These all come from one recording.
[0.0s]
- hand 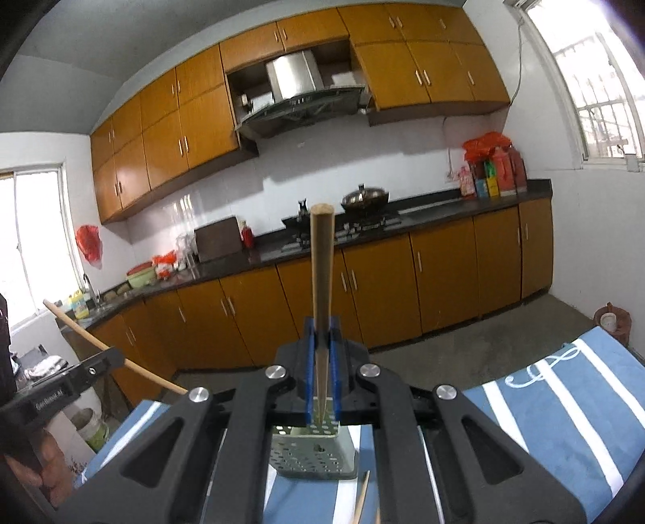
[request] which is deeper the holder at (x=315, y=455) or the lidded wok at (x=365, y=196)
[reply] The farther one is the lidded wok.
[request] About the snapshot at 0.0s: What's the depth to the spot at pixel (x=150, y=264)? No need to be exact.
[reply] About 6 ft.
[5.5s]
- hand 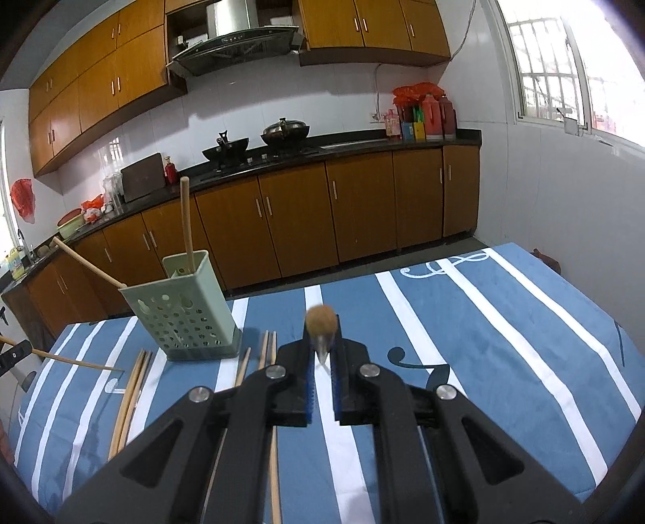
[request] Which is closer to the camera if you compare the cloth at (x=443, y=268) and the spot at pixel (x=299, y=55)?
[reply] the cloth at (x=443, y=268)
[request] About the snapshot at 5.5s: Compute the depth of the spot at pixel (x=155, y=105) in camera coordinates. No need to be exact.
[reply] Approximately 4 ft.
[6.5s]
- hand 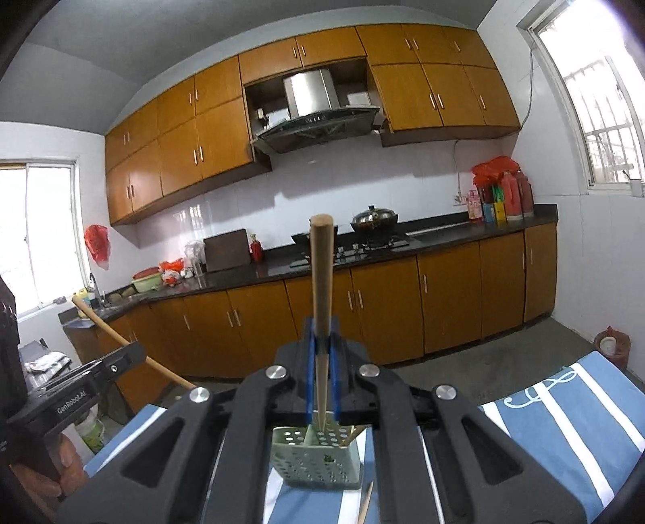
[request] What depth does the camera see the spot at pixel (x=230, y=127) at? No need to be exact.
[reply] Somewhere near 5 ft.
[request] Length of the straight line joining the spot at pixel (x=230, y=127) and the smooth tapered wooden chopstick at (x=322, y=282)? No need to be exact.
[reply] My estimate is 6 ft.
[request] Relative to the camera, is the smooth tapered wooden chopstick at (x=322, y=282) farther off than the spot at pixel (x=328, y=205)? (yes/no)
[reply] no
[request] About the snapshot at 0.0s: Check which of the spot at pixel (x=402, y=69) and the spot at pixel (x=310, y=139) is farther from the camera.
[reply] The spot at pixel (x=310, y=139), by depth.
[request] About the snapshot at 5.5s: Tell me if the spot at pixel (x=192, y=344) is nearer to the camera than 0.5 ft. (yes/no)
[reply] no
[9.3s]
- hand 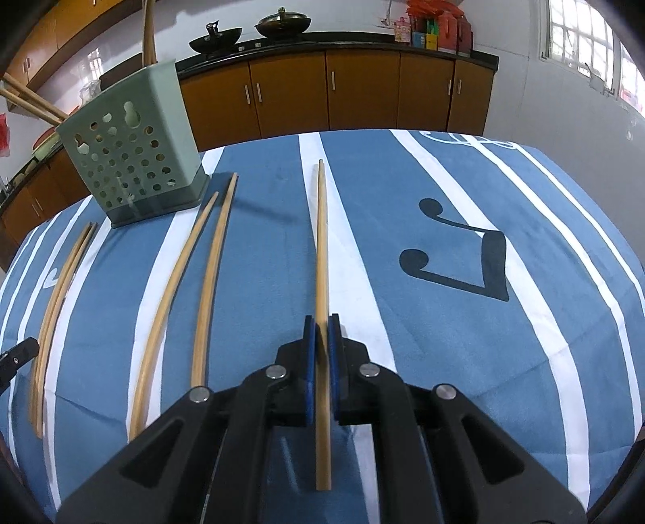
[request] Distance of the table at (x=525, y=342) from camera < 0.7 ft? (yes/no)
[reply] yes
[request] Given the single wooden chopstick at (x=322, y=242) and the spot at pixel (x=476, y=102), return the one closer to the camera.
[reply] The single wooden chopstick at (x=322, y=242) is nearer the lens.
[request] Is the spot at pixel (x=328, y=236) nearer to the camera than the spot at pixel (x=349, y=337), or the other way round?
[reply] It looks like the spot at pixel (x=349, y=337) is nearer.
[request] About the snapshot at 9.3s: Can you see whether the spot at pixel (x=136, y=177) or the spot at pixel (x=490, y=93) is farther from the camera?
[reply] the spot at pixel (x=490, y=93)
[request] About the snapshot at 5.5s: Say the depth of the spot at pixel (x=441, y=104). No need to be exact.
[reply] 5 ft, roughly.
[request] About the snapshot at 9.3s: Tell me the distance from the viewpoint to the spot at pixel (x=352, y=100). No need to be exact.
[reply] The depth is 4 ft.
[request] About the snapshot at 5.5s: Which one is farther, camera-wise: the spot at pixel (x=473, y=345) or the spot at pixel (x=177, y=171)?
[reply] That's the spot at pixel (x=177, y=171).
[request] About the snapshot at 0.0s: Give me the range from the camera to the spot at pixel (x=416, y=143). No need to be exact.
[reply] 6 ft or so.
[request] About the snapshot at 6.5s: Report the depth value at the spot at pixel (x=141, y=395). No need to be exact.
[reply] Looks like 4 ft.
